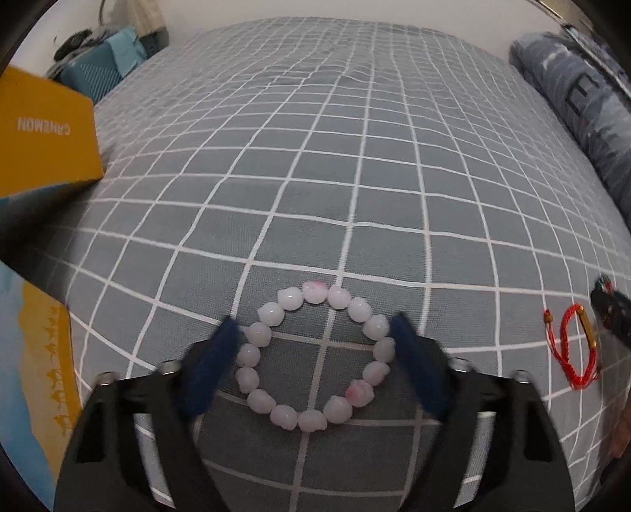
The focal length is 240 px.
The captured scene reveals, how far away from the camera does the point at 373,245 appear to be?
0.14m

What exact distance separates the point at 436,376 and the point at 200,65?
71.8cm

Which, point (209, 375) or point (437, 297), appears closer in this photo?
point (209, 375)

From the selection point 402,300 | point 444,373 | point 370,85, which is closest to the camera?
point 444,373

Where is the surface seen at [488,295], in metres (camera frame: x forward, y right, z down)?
(0.116, 0.104, 0.022)

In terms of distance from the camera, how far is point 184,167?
0.605ft

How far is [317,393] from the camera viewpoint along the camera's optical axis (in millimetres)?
95

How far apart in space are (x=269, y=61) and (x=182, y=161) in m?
0.37

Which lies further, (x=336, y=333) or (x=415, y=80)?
(x=415, y=80)

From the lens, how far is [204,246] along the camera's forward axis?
5.44 inches

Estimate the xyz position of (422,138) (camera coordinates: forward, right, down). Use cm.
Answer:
(20.5, 10.9, -12.0)

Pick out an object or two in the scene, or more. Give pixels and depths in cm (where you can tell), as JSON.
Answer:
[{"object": "pale pink bead bracelet", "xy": [316, 355]}, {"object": "checked bed sheet", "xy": [355, 177], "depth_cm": 17.0}, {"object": "yellow box", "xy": [43, 130]}]

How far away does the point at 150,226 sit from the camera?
14.8 centimetres

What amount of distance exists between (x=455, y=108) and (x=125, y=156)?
46.5 centimetres

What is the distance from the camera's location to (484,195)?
0.16 meters

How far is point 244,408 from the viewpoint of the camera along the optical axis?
0.09m

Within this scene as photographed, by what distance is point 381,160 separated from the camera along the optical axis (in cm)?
18.3

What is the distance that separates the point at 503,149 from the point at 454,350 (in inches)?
11.03
